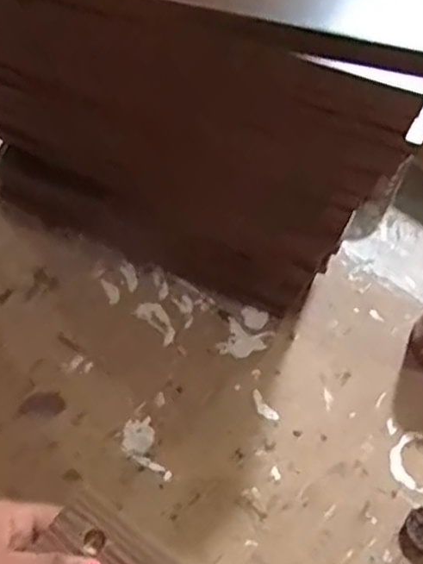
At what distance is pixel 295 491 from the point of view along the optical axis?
53.6 centimetres

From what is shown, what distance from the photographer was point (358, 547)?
0.520m

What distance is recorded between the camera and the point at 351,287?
0.638 m

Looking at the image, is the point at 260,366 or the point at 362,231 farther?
the point at 362,231

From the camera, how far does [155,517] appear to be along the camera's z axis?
0.513 metres

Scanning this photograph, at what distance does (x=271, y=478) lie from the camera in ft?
1.771

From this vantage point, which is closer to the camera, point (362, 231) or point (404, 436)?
point (404, 436)

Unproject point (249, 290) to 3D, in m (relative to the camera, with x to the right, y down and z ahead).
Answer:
(0.034, 0.007, 0.610)

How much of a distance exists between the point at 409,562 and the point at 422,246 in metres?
0.290

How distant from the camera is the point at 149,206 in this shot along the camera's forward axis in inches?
23.71

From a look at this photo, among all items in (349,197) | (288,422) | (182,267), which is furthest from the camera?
(182,267)

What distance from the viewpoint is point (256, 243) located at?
22.80 inches

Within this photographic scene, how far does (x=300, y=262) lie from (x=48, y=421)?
239 millimetres

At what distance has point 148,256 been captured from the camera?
62.7 centimetres

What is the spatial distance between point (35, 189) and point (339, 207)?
278 mm

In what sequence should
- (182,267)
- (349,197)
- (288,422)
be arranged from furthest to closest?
(182,267) > (288,422) > (349,197)

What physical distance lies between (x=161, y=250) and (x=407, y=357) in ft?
0.775

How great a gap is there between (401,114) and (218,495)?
30.7 centimetres

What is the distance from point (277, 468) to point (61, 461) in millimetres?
168

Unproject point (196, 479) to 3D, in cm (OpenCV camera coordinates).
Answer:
(-1.1, 15.1, 53.3)

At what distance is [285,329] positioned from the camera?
606mm

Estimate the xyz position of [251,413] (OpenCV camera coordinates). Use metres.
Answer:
(0.032, 0.107, 0.564)

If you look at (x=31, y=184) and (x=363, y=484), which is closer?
(x=363, y=484)
